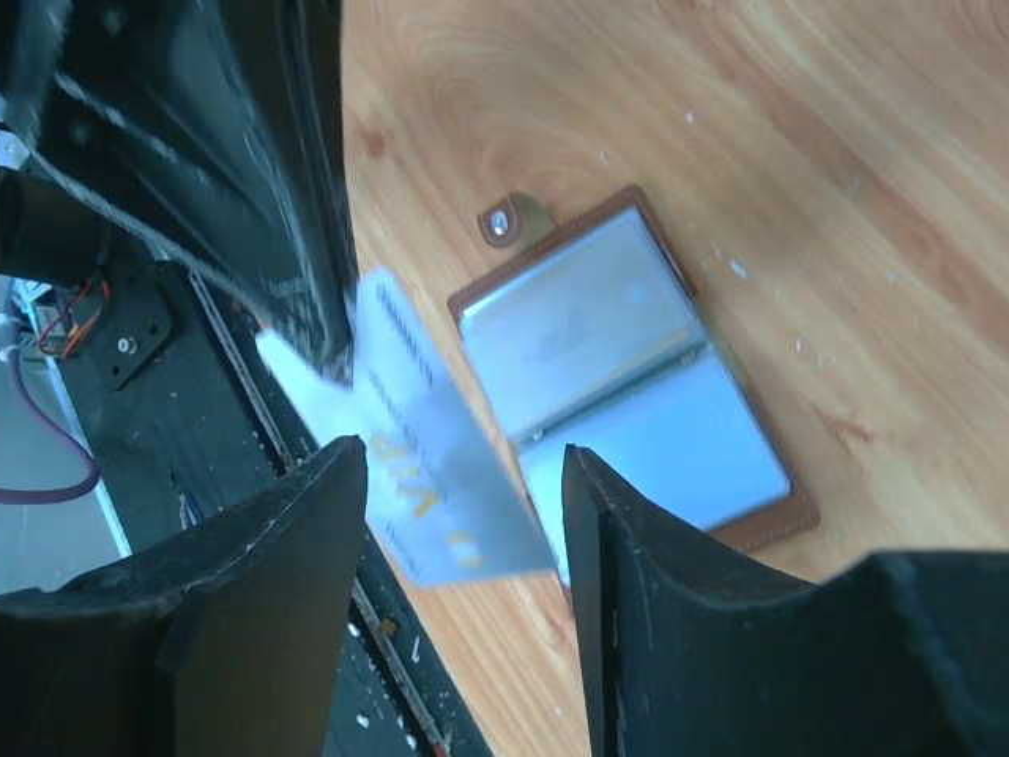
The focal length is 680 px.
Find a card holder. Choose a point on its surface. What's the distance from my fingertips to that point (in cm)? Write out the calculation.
Where the fingertips would meet: pixel (461, 457), depth ≈ 14.9 cm
Card holder: pixel (599, 361), depth ≈ 28.4 cm
Ahead = object depth − fingertip depth = 28.4 − 14.9 = 13.5 cm
Right of the fingertips ≈ 5.3 cm
Down from the fingertips ≈ -2.3 cm
Straight-line distance = √(ahead² + right² + down²) = √(13.5² + 5.3² + (-2.3)²) = 14.7 cm
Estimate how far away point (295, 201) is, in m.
0.141
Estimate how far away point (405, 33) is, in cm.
35.6
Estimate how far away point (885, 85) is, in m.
0.257
